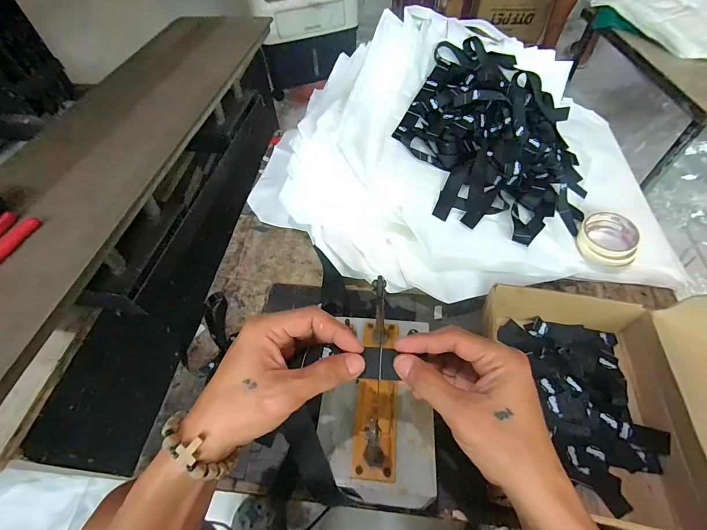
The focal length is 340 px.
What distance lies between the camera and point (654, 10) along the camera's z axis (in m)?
1.09

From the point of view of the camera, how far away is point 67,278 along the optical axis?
39.4 cm

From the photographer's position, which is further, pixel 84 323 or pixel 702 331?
pixel 84 323

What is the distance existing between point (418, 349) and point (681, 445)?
0.37m

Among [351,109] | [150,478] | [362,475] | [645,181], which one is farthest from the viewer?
[645,181]

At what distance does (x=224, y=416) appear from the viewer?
22.5 centimetres

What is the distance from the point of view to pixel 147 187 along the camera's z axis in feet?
1.63

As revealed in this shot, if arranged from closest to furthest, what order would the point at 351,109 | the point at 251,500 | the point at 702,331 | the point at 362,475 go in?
the point at 362,475, the point at 702,331, the point at 351,109, the point at 251,500

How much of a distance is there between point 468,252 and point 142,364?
0.61 m

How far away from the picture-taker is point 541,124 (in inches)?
25.51

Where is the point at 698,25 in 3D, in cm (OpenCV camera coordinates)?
(105.4, -73.1, 103.4)

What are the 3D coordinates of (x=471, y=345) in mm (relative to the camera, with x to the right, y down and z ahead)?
(87, 59, 249)

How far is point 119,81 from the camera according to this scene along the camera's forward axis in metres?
0.70

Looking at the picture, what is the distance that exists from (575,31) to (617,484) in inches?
87.12

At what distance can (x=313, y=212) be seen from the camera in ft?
1.97

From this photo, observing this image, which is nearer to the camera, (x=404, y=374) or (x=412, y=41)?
(x=404, y=374)

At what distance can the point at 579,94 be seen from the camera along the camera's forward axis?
5.282 feet

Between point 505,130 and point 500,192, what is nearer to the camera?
point 500,192

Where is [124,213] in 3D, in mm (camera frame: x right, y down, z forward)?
(-314, -70, 464)

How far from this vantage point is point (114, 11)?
1256 millimetres

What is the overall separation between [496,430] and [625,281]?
1.659ft

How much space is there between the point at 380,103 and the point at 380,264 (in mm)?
297

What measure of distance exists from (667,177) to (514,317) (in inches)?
36.18
